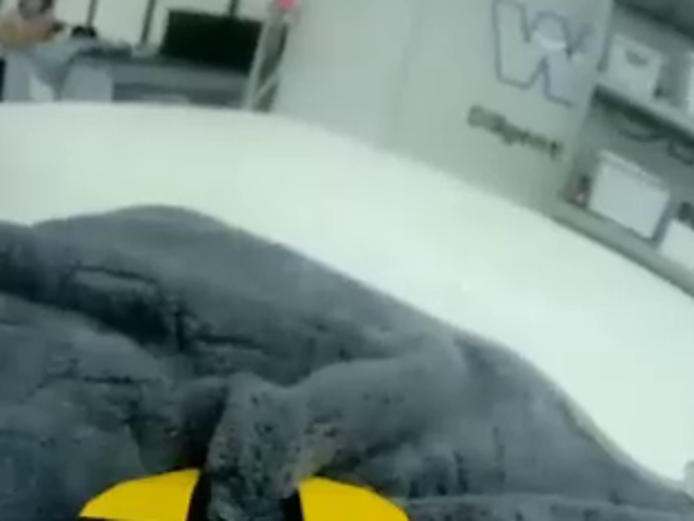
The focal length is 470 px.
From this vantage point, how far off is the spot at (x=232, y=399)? Its depth is about 117 mm.
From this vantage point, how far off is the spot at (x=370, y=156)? Its depth is about 804 mm.
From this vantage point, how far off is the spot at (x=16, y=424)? Its depth is about 93 mm.
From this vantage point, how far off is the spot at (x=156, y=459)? Its depth is about 104 mm.
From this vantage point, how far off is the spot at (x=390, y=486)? Its depth is about 111 mm.
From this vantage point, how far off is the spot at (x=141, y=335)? Its depth is about 138 mm.
